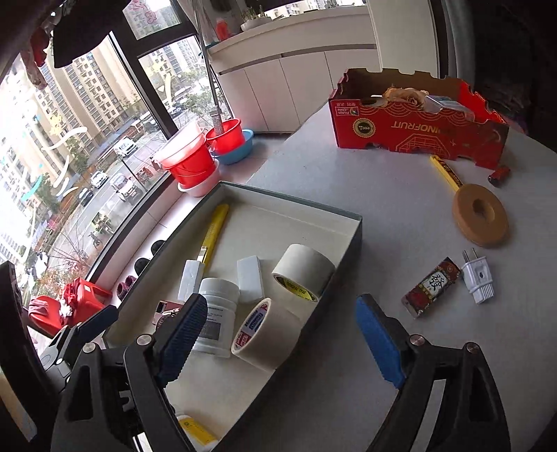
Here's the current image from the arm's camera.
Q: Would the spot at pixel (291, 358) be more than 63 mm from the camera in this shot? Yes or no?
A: yes
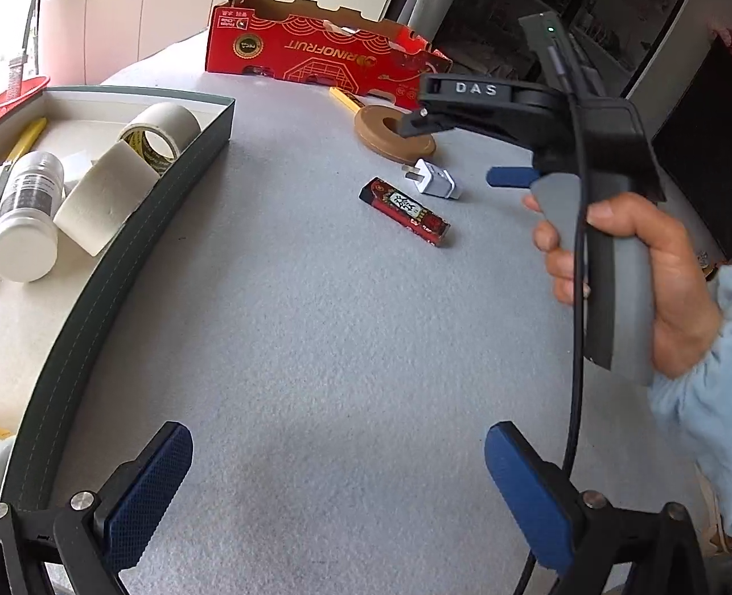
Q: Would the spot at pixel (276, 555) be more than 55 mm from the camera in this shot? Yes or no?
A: yes
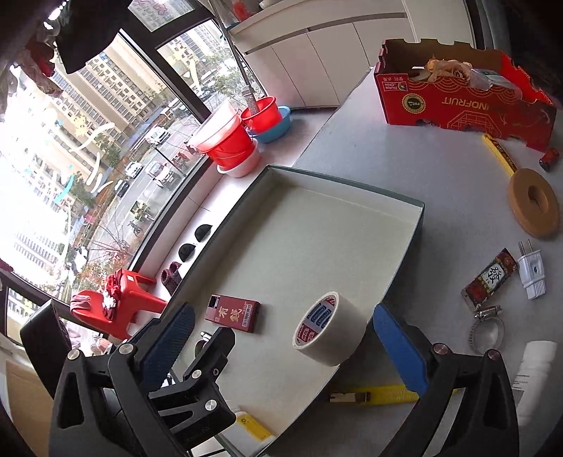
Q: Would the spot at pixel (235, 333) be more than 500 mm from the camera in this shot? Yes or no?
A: no
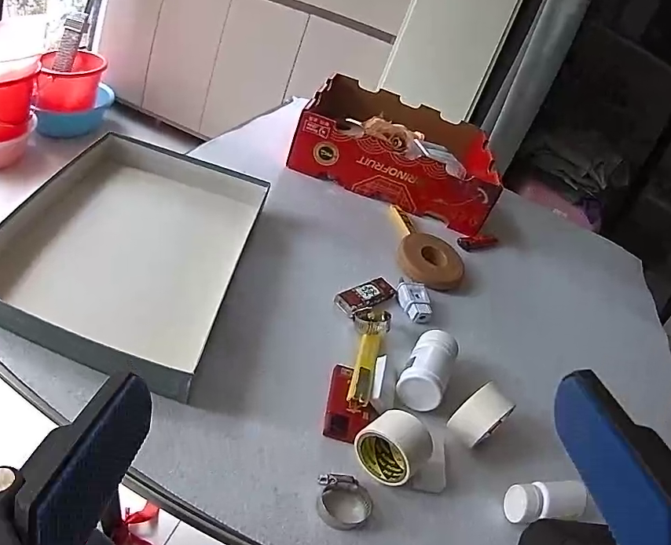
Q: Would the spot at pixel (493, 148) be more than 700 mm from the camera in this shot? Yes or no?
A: yes
